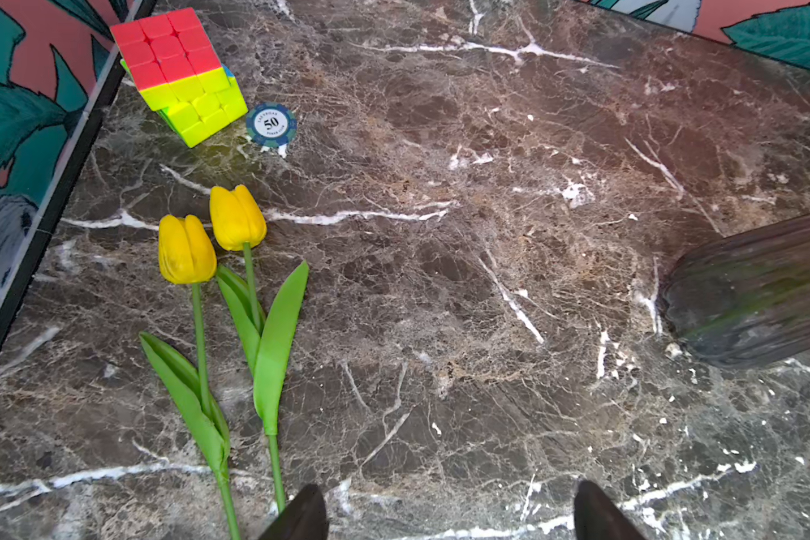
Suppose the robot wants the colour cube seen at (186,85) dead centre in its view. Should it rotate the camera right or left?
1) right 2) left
2) left
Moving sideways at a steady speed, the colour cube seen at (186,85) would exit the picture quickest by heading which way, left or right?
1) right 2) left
2) left
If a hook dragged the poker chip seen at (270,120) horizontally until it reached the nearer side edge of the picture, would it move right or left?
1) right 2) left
2) left
